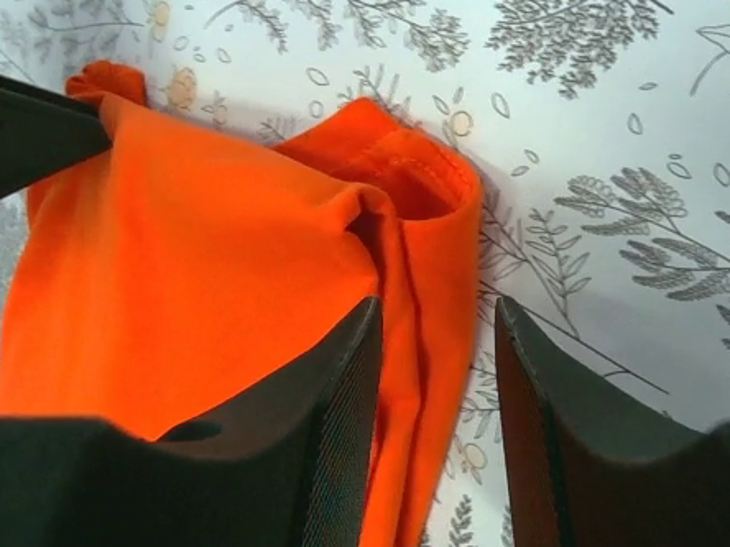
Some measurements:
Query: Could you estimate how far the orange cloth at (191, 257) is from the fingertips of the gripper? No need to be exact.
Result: 11 centimetres
